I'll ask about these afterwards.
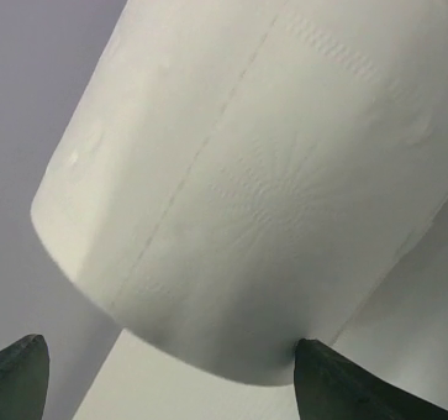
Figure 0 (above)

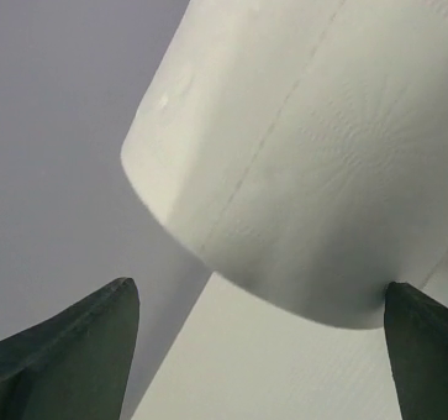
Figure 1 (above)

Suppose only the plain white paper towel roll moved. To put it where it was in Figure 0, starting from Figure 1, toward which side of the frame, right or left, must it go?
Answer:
left
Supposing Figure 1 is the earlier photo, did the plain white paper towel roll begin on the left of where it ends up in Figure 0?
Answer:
no
